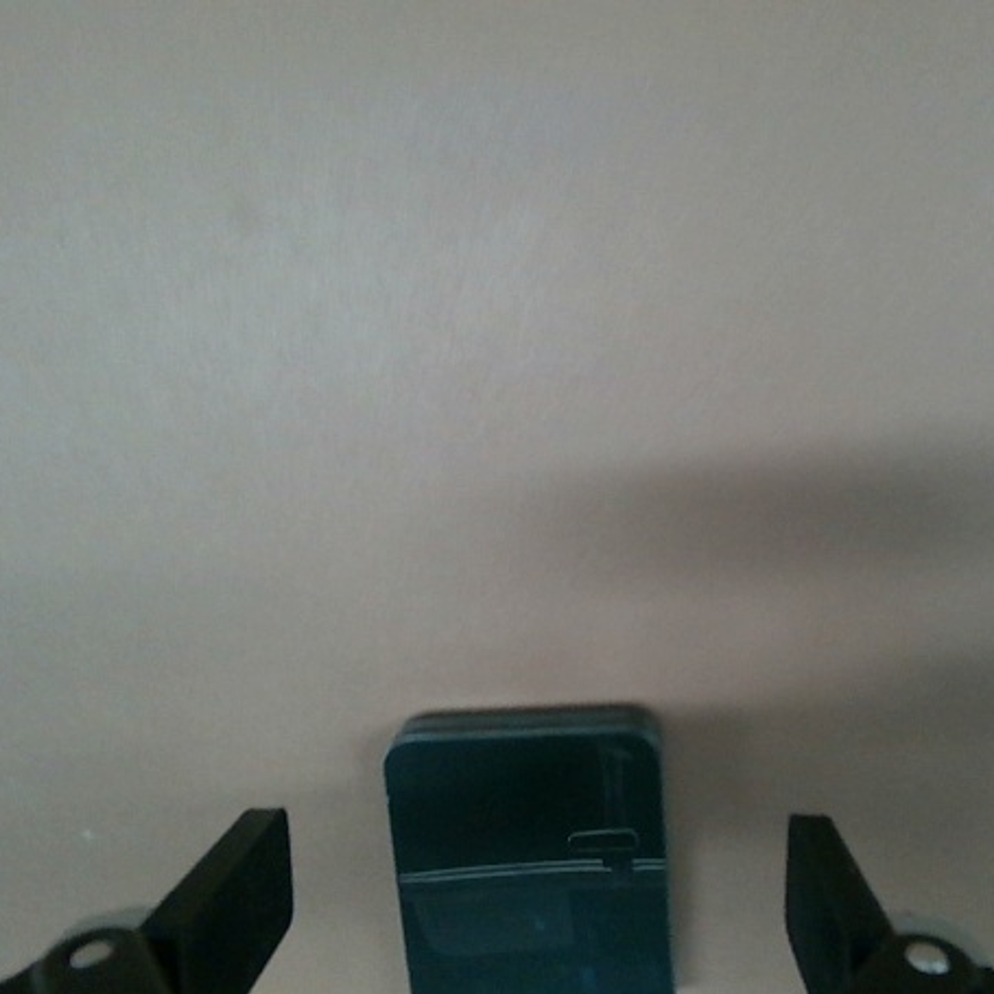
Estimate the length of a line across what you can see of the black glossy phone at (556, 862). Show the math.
Real size ≈ 7.0 cm
Edge pixels: (396, 871), (666, 857)
Apparent size = √((666 − 396)² + (871 − 857)²) = 270 px
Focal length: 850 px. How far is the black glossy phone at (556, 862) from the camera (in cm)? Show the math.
Depth = focal length × real size / apparent size = 850 × 7.0 / 270 = 22.0 cm
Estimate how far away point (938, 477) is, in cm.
21.2
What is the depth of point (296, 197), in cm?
20.9
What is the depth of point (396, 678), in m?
0.227
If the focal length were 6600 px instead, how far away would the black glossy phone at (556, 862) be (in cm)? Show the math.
Depth = focal length × real size / apparent size = 6600 × 7.0 / 270 = 171.1 cm
